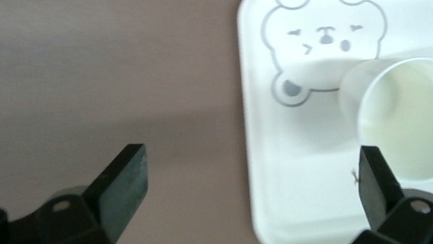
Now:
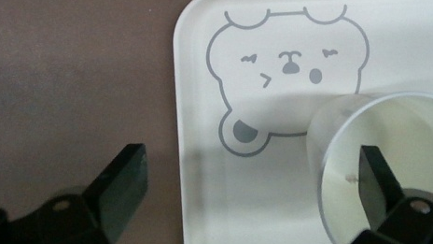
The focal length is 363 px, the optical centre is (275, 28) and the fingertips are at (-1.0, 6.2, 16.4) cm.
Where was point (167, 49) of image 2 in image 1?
[232, 25]
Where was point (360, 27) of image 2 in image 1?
[380, 7]
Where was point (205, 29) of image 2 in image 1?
[260, 10]
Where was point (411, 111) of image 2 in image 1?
[419, 71]
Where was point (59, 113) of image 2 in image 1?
[149, 74]
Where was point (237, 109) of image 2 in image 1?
[286, 71]
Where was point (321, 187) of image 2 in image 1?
[353, 129]
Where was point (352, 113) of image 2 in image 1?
[377, 75]
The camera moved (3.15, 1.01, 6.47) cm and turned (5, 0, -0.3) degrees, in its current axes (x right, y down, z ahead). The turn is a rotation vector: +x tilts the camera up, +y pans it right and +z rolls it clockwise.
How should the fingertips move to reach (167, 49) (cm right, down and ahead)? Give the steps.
Same point in image 1: (232, 25)
Lens distortion: small
With the camera's turn undone = (232, 25) rotated by (-5, 0, 0.3) degrees = (232, 57)
Shift in x = 232 - 167 = 65 px
Pixels from centre = 232 - 275 = -43 px
Depth = (focal length · move right - pixels from centre · move ahead) / shift = (363 · 3.15 - (-43) · 6.47) / 65 = (1143.45 - (-278.21)) / 65 = 1421.66 / 65 = 21.9 cm
Right of the camera = (x - centre x) · depth / focal length = (167 - 275) · 21.9 / 363 = -6.5 cm
Down from the camera = (y - centre y) · depth / focal length = (49 - 28) · 21.9 / 363 = 1.3 cm
Offset = (right, down, depth) - fingertips = (-6.5, 1.3, 21.9) - (-1.0, 6.2, 16.4) = (-5.5, -4.9, 5.5) cm
Between the fingers? no
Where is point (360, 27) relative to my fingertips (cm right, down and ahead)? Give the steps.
Same point in image 1: (380, 7)
Lens distortion: small
With the camera's turn undone = (380, 7) rotated by (-5, 0, 0.3) degrees = (380, 39)
Shift in x = 380 - 360 = 20 px
Pixels from centre = 380 - 275 = 105 px
Depth = (focal length · move right - pixels from centre · move ahead) / shift = (363 · 3.15 - 105 · 6.47) / 20 = (1143.45 - 679.35) / 20 = 464.1 / 20 = 23.2 cm
Right of the camera = (x - centre x) · depth / focal length = (360 - 275) · 23.2 / 363 = 5.4 cm
Down from the camera = (y - centre y) · depth / focal length = (27 - 28) · 23.2 / 363 = -0.1 cm
Offset = (right, down, depth) - fingertips = (5.4, -0.1, 23.2) - (-1.0, 6.2, 16.4) = (6.4, -6.3, 6.8) cm
Between the fingers? no
